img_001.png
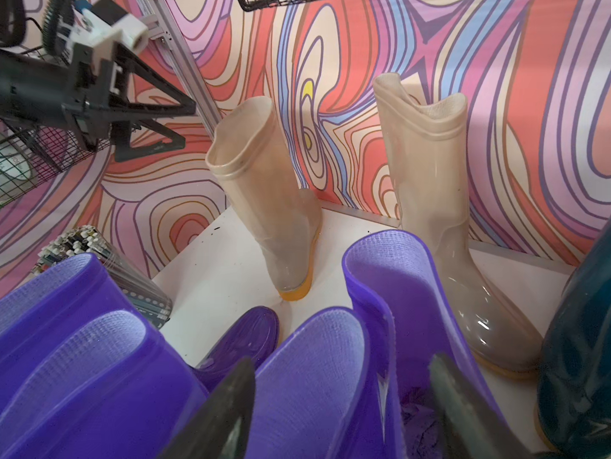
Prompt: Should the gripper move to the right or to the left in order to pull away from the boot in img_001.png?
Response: left

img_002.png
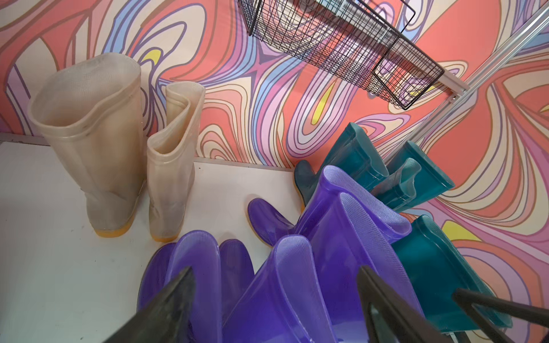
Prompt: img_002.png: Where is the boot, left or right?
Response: left

